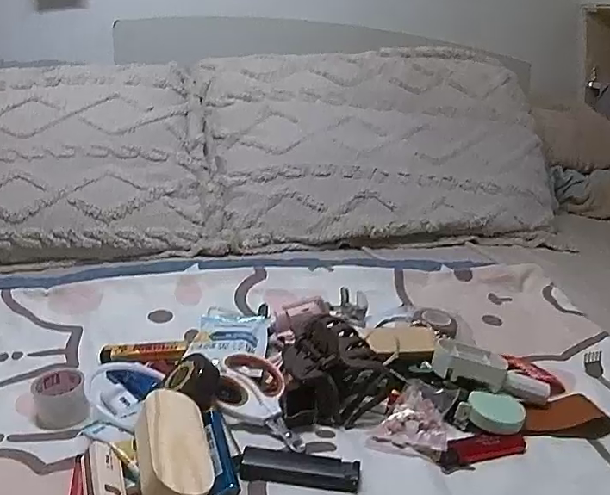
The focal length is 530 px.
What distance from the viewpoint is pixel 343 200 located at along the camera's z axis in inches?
33.00

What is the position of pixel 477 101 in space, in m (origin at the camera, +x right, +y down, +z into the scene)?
(0.342, -0.297, 0.977)

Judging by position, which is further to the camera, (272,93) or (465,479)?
(272,93)

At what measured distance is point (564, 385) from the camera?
44.9 cm

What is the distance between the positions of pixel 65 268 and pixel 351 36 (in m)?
0.968

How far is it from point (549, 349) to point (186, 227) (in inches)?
20.13

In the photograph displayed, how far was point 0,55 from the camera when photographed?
108.5 cm

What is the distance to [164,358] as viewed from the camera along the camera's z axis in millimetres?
431

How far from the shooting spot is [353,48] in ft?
4.323

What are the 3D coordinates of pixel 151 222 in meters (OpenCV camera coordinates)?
(-0.216, -0.039, 0.737)

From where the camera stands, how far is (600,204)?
1.175m

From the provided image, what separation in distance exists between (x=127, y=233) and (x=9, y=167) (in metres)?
0.206

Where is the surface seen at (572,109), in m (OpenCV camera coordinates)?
(0.724, -0.405, 1.270)

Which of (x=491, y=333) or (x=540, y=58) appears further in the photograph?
(x=540, y=58)

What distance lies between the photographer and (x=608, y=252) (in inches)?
37.22

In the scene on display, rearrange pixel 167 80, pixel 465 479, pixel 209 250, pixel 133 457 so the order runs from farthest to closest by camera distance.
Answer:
pixel 167 80
pixel 209 250
pixel 465 479
pixel 133 457

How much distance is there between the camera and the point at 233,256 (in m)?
0.757

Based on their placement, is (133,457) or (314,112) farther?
(314,112)

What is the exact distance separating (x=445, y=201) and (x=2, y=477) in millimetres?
780

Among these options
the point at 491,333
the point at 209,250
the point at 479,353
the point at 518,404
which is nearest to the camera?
the point at 518,404

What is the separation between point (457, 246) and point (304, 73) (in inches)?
15.33

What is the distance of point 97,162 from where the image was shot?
29.09 inches

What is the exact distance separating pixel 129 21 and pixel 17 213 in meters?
0.700
